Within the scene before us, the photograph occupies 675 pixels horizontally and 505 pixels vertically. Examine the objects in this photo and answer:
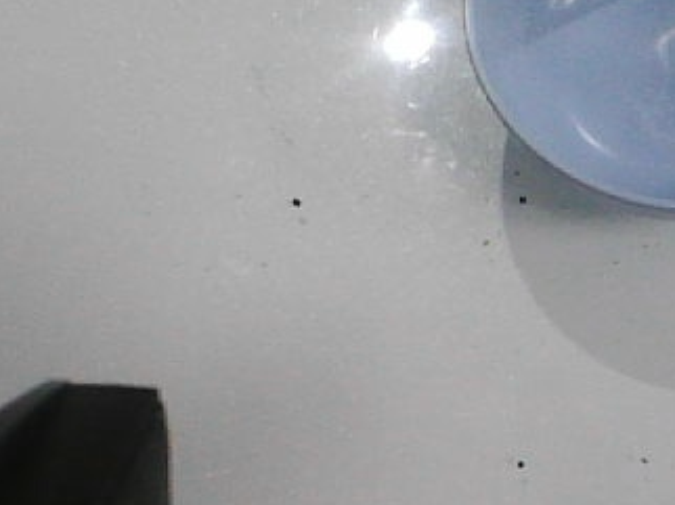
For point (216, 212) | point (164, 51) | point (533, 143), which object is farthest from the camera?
point (164, 51)

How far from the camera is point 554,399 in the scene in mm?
324

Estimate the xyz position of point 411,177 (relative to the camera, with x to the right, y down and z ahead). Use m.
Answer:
(0.026, -0.026, 0.359)

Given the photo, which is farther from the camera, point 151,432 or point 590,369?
point 590,369

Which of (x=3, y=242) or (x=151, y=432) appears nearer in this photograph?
(x=151, y=432)

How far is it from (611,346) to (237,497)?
12.9cm

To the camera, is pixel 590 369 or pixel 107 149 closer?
pixel 590 369

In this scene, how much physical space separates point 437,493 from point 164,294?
11.6 cm

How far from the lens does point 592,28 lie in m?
0.357

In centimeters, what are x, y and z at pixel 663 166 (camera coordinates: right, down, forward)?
(11.0, -2.9, 33.8)

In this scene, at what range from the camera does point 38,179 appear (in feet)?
1.265

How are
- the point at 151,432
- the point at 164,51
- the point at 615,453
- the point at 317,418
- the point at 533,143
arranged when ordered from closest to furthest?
the point at 151,432 → the point at 533,143 → the point at 615,453 → the point at 317,418 → the point at 164,51

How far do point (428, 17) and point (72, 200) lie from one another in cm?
14.4

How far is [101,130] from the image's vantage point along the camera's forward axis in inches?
15.25

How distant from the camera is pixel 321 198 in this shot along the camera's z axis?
36.2cm

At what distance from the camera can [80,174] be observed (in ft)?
1.257

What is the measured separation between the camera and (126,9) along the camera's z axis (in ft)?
1.321

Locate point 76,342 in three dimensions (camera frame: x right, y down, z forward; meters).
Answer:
(-0.087, 0.030, 0.362)

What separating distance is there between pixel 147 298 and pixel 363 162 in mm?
88

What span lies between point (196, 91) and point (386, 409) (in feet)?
0.457

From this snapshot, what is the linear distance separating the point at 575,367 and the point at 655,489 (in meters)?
0.045

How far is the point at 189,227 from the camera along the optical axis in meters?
0.368

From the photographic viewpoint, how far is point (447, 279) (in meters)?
0.344
